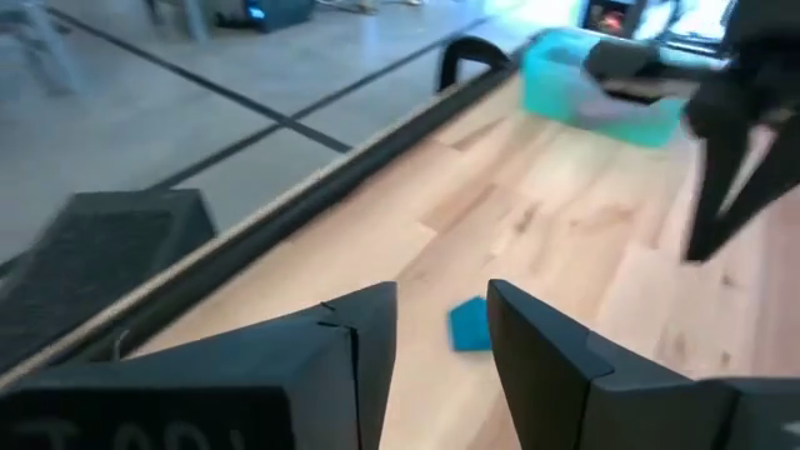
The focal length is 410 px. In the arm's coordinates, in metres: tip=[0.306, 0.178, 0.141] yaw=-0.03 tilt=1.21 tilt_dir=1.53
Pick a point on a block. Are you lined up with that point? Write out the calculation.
Block: pixel (471, 326)
Going straight down, the gripper lands: below the image
Offset right in the image ≈ 0.038 m
Offset up in the image ≈ 0.089 m
Image right, in the arm's axes = (cos(yaw), sin(yaw)) = (cos(-0.03), sin(-0.03)) = (1.000, -0.030)
Image up, in the arm's axes = (-sin(yaw), cos(yaw)) = (0.030, 1.000)
Move = offset right × image right + offset up × image up = 0.038 × (1.000, -0.030) + 0.089 × (0.030, 1.000) = (0.041, 0.088) m
Goal = tip + move = (0.306, 0.178) + (0.041, 0.088) = (0.347, 0.266) m
Length of the move = √(0.041² + 0.088²) = 0.097 m
Lined up (within 0.02 m)? 0.097 ≥ 0.02, so no
